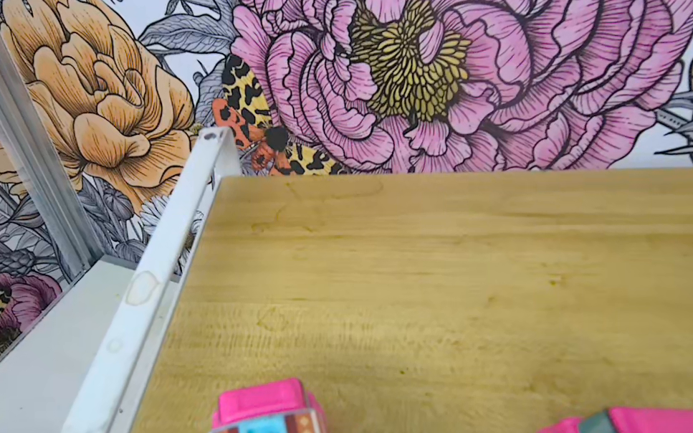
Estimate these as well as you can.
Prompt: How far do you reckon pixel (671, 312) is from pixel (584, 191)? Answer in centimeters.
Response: About 6 cm apart.

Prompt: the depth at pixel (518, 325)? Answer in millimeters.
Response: Somewhere near 156 mm.

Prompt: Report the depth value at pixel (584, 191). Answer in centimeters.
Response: Pixel (584, 191) sits about 21 cm away.

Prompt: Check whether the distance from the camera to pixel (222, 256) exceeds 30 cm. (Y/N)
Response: N

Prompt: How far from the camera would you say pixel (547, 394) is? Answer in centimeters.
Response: It's roughly 14 cm from the lens.

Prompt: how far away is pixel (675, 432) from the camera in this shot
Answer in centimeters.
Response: It's about 10 cm away.

